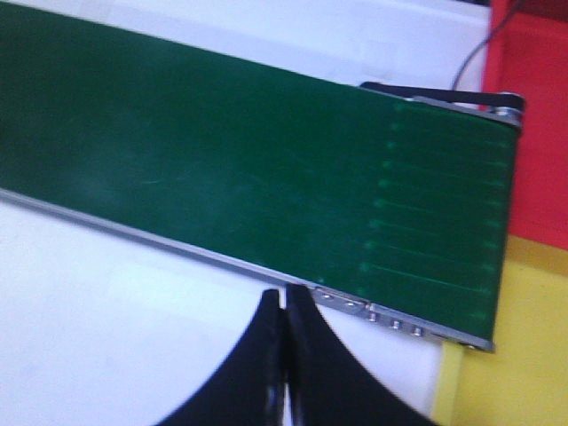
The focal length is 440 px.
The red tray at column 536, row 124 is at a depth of 0.385 m.
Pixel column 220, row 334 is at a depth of 0.338 m.
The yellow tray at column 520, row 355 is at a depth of 0.327 m.
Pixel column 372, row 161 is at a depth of 0.304 m.
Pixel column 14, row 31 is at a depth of 0.342 m.
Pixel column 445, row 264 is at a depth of 0.281 m.
